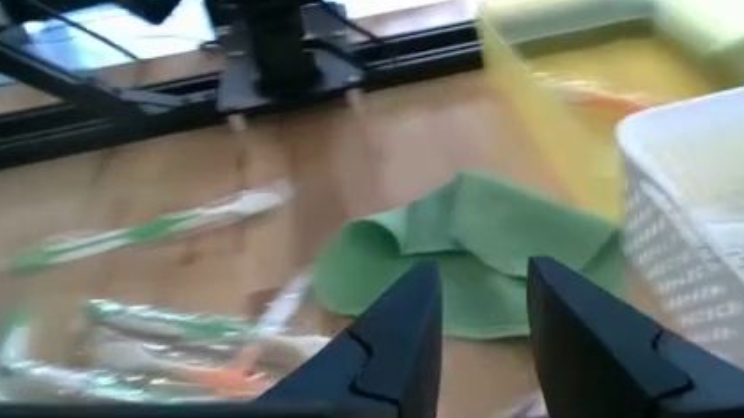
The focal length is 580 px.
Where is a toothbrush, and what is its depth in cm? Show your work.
Position in the image: (252, 202)
Edge pixels: (9, 267), (290, 193)
Apparent size = √((290 - 9)² + (267 - 193)²) = 291 px
Physical size ≈ 19.4 cm
Distance from the camera = focal length × physical size / apparent size = 580 × 19.4 / 291 = 38.7 cm
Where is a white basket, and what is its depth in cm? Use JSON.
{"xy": [739, 151], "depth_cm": 34.2}
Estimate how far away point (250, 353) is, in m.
0.31
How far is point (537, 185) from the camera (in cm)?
40.5
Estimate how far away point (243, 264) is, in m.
0.37
